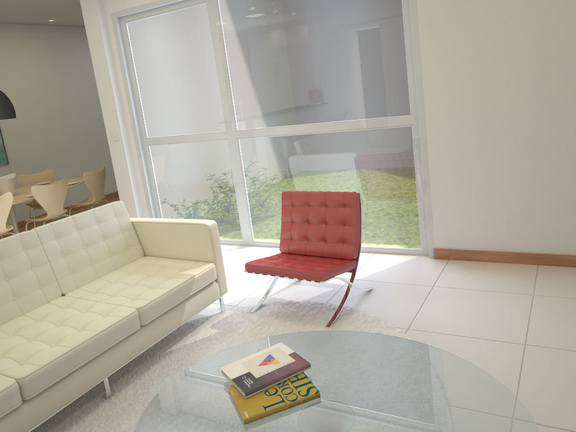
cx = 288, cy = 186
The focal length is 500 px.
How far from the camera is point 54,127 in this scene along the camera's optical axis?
28.0ft

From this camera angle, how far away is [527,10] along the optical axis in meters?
3.64

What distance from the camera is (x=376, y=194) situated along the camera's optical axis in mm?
4623

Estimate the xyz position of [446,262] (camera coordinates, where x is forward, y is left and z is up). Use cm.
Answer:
(429, -136, -66)

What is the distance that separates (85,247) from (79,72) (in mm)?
6289

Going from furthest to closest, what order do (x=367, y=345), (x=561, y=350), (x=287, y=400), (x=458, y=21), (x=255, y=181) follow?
(x=255, y=181)
(x=458, y=21)
(x=561, y=350)
(x=367, y=345)
(x=287, y=400)

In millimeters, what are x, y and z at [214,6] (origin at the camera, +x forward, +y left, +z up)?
(4984, 740, 1803)

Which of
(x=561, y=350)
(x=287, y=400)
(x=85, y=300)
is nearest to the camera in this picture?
(x=287, y=400)

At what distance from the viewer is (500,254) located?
4.13 metres

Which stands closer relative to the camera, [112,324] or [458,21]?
[112,324]

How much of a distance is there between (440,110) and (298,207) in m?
1.42

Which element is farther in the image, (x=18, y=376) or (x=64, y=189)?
(x=64, y=189)

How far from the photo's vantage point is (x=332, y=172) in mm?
4791

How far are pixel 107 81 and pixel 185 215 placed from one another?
179 centimetres

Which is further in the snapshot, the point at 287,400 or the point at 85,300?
the point at 85,300

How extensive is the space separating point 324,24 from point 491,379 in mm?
3372

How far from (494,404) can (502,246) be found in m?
2.50

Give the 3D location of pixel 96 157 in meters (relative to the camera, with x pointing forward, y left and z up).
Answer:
(9.28, 3.57, 0.54)

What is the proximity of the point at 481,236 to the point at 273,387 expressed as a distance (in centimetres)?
272

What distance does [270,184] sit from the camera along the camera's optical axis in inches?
203

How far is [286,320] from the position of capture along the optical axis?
361cm

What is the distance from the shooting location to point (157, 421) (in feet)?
6.60

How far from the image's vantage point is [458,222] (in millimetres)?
4243
